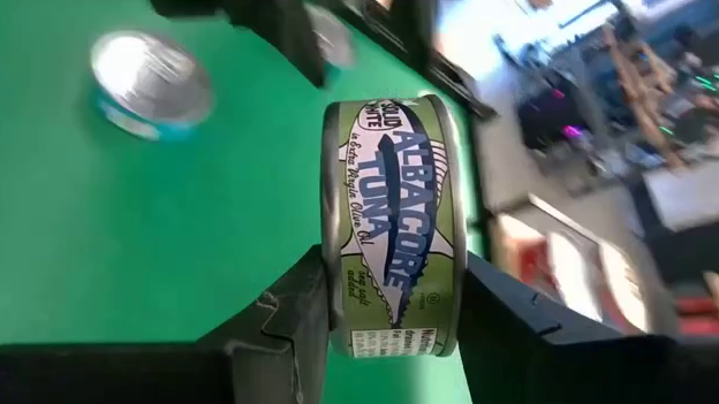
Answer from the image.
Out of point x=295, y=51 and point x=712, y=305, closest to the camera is point x=295, y=51.
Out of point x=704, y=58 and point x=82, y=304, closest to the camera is point x=82, y=304.
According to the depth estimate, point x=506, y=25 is 148 inches from the camera.
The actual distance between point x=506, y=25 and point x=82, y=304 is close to 170 inches.
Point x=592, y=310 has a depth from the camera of 13 inches.
